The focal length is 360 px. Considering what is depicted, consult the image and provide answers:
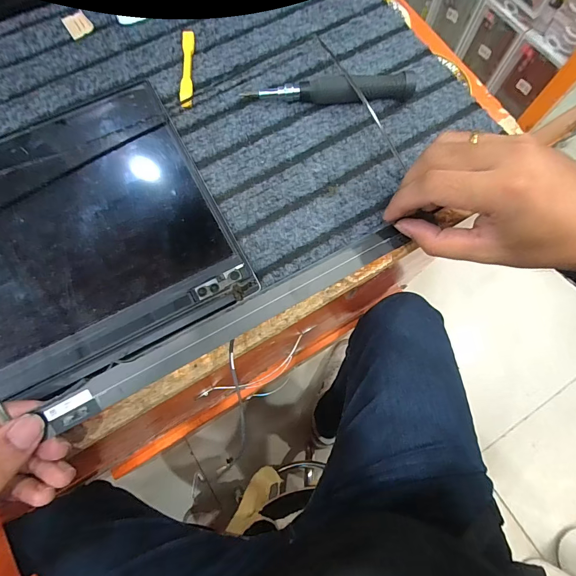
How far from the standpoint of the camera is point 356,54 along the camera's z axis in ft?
1.077

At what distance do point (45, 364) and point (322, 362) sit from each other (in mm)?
814

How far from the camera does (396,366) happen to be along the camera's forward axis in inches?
19.09

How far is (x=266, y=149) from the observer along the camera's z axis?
298 mm

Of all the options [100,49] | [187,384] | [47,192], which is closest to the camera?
[187,384]

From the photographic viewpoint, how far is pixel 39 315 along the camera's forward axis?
0.252 metres

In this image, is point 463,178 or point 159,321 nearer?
point 463,178

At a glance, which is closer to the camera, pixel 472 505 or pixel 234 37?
pixel 234 37

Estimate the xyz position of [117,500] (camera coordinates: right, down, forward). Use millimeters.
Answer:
(-241, 301, 506)

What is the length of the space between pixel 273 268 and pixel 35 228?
181mm

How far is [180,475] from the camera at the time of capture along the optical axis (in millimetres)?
882

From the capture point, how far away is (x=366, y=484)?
1.413 feet

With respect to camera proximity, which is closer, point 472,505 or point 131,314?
point 131,314

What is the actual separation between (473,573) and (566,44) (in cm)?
84.6

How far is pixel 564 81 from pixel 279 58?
2.152 feet

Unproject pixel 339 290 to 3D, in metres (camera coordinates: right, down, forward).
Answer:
(0.038, 0.002, 0.270)

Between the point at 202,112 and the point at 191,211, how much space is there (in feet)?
0.319

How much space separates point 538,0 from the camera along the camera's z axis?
2.118ft

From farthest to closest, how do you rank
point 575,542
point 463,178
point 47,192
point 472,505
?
point 575,542, point 472,505, point 47,192, point 463,178

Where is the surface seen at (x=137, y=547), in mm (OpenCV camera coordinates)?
(-183, 315, 434)

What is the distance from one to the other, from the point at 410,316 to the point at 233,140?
0.354m

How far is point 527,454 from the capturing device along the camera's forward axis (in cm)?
96.7

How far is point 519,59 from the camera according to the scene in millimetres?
725
